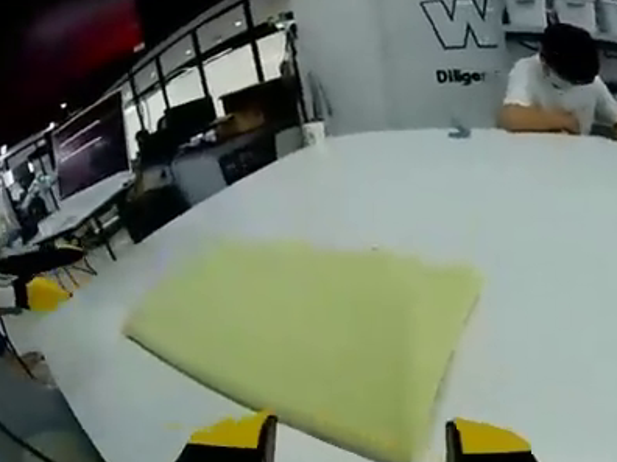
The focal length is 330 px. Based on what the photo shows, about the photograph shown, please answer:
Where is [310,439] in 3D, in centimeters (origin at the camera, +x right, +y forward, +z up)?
(-0.2, 18.9, -13.9)

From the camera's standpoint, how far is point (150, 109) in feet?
15.850

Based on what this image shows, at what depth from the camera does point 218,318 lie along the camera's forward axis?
343 mm

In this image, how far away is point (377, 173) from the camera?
2.261ft

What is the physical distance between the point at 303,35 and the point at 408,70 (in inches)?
38.04

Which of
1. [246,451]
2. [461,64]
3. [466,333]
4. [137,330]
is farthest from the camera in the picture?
[461,64]

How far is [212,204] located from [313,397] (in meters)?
0.636

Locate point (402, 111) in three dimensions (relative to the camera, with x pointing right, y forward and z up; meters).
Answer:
(0.792, 2.666, 1.071)

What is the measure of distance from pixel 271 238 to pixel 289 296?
0.542 ft

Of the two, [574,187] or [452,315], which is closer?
[452,315]

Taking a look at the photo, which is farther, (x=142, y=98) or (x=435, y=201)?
(x=142, y=98)

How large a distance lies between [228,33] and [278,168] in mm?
3772

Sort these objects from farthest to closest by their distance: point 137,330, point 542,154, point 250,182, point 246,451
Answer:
point 250,182, point 542,154, point 137,330, point 246,451

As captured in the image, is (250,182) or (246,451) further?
(250,182)

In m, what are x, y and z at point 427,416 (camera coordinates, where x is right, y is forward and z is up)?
(0.076, 0.180, -0.121)

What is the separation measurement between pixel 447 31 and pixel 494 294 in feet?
8.948

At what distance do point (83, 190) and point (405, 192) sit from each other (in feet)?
2.789

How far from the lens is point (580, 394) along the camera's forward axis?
0.147 metres

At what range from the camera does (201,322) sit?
1.119 ft

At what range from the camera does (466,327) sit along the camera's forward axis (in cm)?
24.3

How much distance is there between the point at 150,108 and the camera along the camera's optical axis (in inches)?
189.83

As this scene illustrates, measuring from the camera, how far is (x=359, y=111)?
8.675 ft

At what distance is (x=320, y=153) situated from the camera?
3.339 feet
